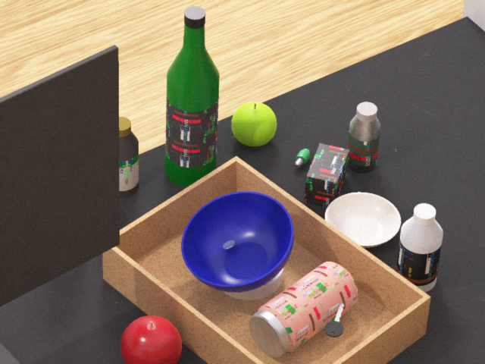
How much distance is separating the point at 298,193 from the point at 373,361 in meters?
0.364

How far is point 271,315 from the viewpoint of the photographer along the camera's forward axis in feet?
8.963

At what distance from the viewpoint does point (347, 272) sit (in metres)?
2.795

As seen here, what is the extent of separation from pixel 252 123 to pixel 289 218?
0.274m

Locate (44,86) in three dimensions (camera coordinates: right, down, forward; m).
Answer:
(-0.239, -0.115, 2.451)

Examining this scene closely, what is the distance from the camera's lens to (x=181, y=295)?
9.348 feet

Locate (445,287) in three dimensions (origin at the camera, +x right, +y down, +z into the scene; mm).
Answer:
(289, 149, 2885)

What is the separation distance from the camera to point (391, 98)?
10.416 feet

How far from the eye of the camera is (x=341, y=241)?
2.848 metres

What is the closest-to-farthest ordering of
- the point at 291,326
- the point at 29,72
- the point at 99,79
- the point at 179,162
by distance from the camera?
1. the point at 99,79
2. the point at 291,326
3. the point at 179,162
4. the point at 29,72

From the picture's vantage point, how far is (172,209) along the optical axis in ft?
9.492

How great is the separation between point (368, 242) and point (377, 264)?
0.132 metres

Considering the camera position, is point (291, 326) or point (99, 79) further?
point (291, 326)

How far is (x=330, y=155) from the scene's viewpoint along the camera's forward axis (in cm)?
299.3

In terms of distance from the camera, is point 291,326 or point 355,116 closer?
point 291,326

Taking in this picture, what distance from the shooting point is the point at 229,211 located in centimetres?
287.1

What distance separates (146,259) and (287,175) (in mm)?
277
